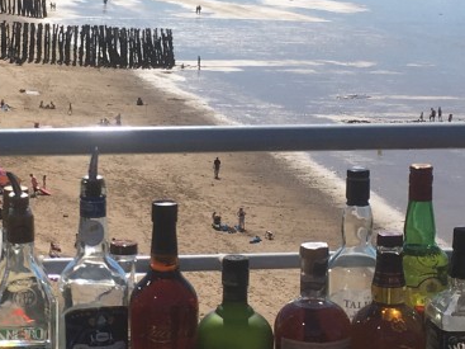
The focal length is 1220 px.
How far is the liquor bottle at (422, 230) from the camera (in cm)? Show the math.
Edge pixels: (415, 163), (430, 300)
True size ≈ 32.2 cm
Apparent size = sqrt((430 - 415)^2 + (300 - 163)^2) = 138 px
Distance from the camera = focal length * true size / apparent size = 1220 * 32.2 / 138 = 284.7 cm
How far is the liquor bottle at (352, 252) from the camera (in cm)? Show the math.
Edge pixels: (368, 168), (349, 318)
True size ≈ 35.3 cm
Apparent size = sqrt((368 - 349)^2 + (318 - 168)^2) = 151 px
Distance from the camera = focal length * true size / apparent size = 1220 * 35.3 / 151 = 285.2 cm
